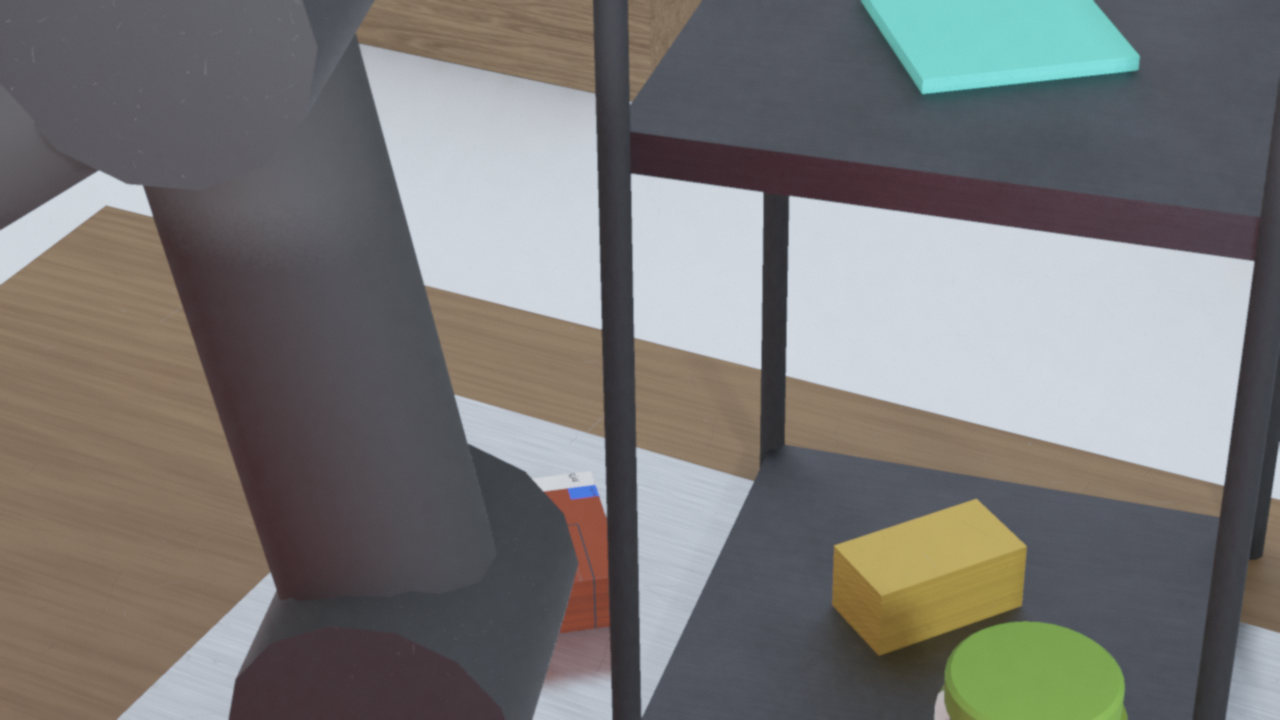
Determine whether the block at (x=928, y=576) is located at a distance greater than 500 millimetres from the camera. Answer in JSON.
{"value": true}
How far away from the viewer does the point at (x=951, y=557) sit, in millimeters? Answer in JSON.
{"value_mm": 1159}
How far does the point at (x=767, y=707) lie from the point of view of this shot, in millimeters? Answer in JSON.
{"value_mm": 1127}
Between the point at (x=889, y=566) and the point at (x=435, y=618), which is further from where the shot was taken? Answer in JSON.
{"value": "point at (x=889, y=566)"}
